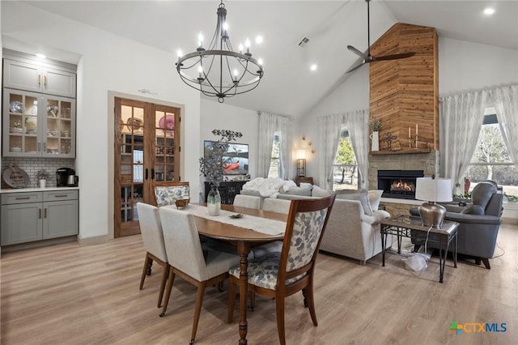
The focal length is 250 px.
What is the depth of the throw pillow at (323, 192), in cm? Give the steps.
Opposite edges: (312, 187), (334, 194)
Real span ≈ 31.9 cm
Span in pixels = √((334 - 312)² + (194 - 187)²) = 23 px
Distance = focal length × real span / span in pixels = 250 × 31.9 / 23 = 346.7 cm
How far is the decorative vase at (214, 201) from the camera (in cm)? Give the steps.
Opposite edges: (213, 184), (213, 216)
Real span ≈ 31.6 cm
Span in pixels = 216 - 184 = 32 px
Distance = focal length × real span / span in pixels = 250 × 31.6 / 32 = 246.9 cm
